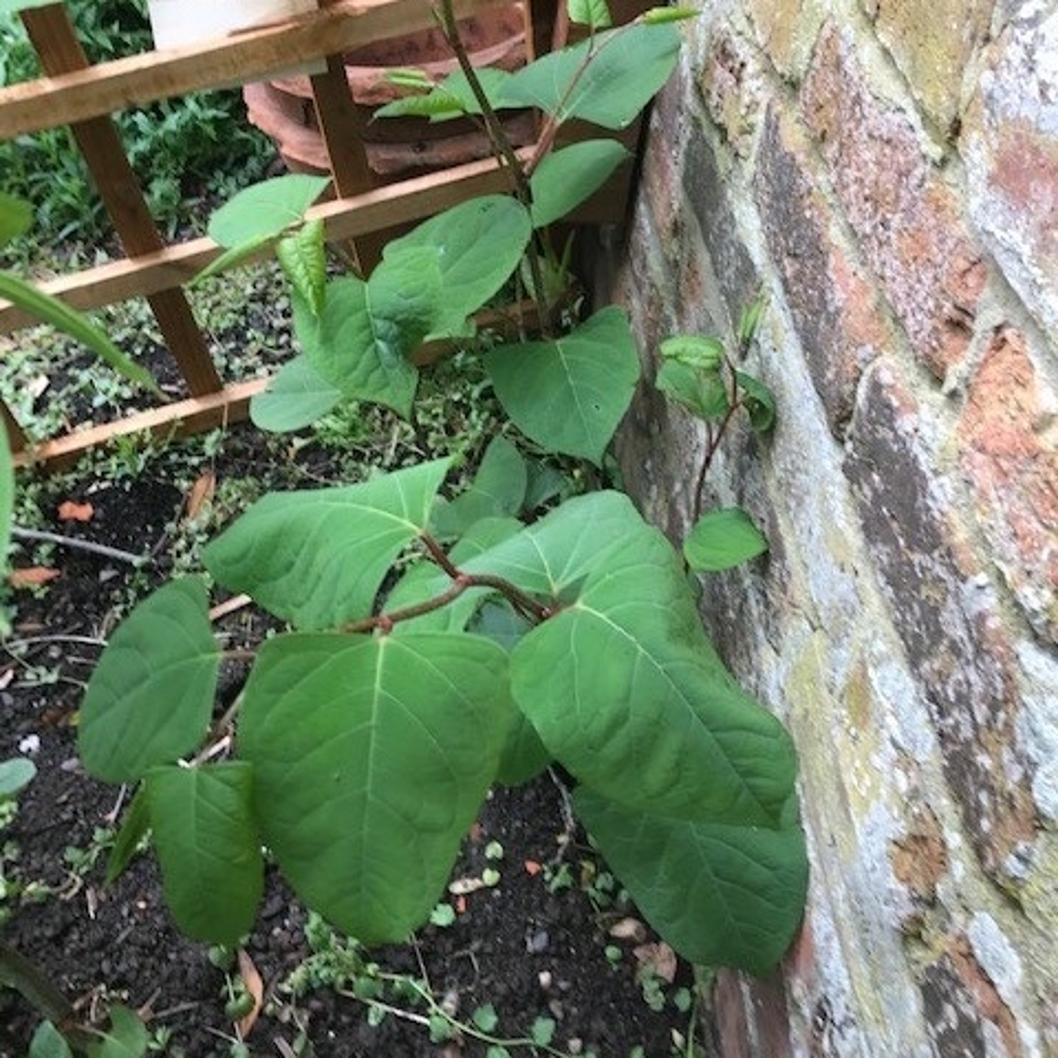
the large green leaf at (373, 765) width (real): 10.3 centimeters
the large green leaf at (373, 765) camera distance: 59.4 centimeters
